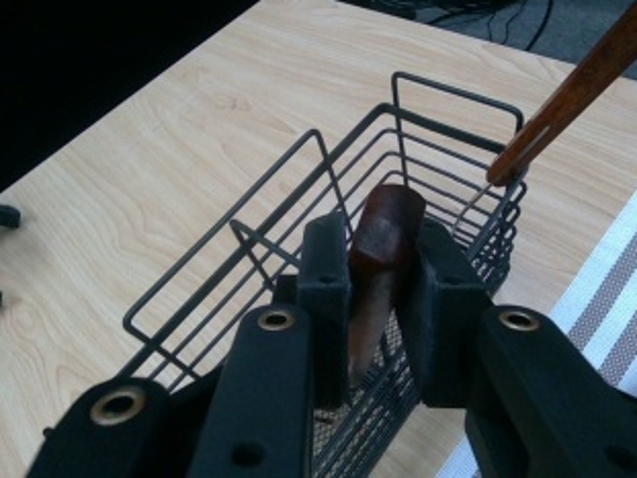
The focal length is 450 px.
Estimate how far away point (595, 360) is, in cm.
25.4
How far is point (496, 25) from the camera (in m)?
1.449
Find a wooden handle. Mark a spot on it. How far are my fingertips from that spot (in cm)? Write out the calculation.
Where the fingertips would meet: pixel (361, 265), depth: about 11.2 cm
Wooden handle: pixel (545, 124), depth: about 15.5 cm
Ahead = object depth - fingertip depth = 15.5 - 11.2 = 4.3 cm
Right of the fingertips: about 6.8 cm
Down from the fingertips: about -4.6 cm
Straight-line distance = sqrt(ahead^2 + right^2 + down^2) = sqrt(4.3^2 + 6.8^2 + (-4.6)^2) = 9.3 cm
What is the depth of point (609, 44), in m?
0.126
